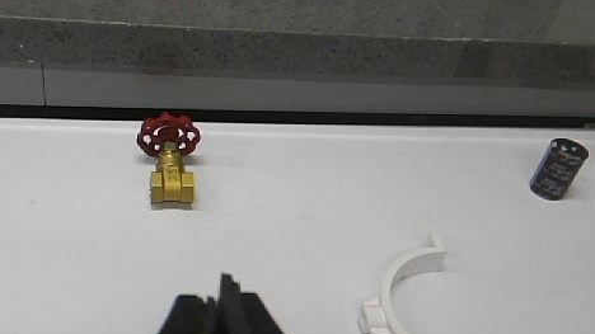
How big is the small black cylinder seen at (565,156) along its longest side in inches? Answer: It comes to about 2.0 inches.
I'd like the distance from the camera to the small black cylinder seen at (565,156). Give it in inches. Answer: 20.4 inches from the camera.
